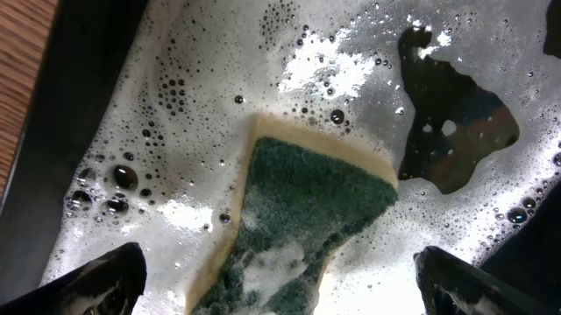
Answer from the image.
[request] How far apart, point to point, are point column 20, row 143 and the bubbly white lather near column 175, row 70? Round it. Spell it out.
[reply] Five centimetres
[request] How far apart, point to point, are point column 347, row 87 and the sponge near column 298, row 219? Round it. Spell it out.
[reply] Five centimetres
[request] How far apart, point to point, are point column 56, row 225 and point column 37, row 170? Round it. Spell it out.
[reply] Four centimetres
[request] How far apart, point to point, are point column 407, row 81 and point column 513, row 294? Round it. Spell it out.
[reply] Seven centimetres
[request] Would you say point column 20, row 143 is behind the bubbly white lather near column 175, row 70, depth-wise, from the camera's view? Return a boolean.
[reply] False
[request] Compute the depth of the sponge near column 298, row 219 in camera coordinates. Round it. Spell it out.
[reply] Ten centimetres
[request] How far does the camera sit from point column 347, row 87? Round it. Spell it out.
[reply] Ten centimetres
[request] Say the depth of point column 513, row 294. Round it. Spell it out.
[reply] Six centimetres
